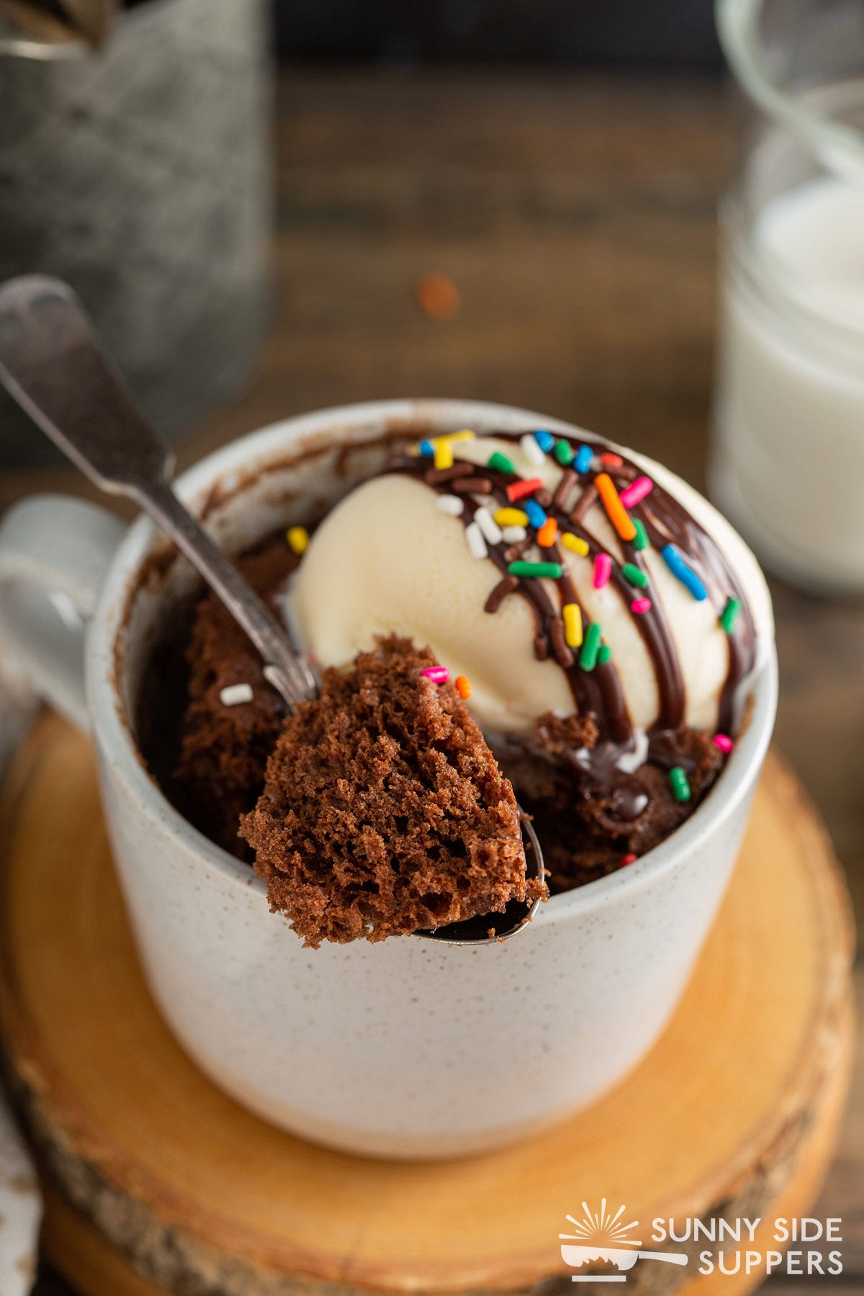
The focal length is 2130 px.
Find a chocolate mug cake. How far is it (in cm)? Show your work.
Pixel: (502, 656)
Edges: (191, 816), (724, 557)
Size in pixels = √((724 - 191)² + (816 - 557)²) = 593 px
True size ≈ 7.8 cm
Depth = focal length × true size / size in pixels = 2130 × 7.8 / 593 = 28.0 cm
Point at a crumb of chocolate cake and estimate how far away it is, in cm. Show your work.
Pixel: (387, 809)
Edges: (368, 654), (399, 933)
Size in pixels = √((399 - 368)² + (933 - 654)²) = 281 px
True size ≈ 3.3 cm
Depth = focal length × true size / size in pixels = 2130 × 3.3 / 281 = 25.0 cm
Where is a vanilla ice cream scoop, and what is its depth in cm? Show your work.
Pixel: (526, 617)
Edges: (312, 536), (752, 625)
Size in pixels = √((752 - 312)² + (625 - 536)²) = 449 px
True size ≈ 6.0 cm
Depth = focal length × true size / size in pixels = 2130 × 6.0 / 449 = 28.5 cm
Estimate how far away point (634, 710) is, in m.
0.282
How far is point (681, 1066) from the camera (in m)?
0.319
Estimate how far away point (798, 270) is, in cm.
39.4
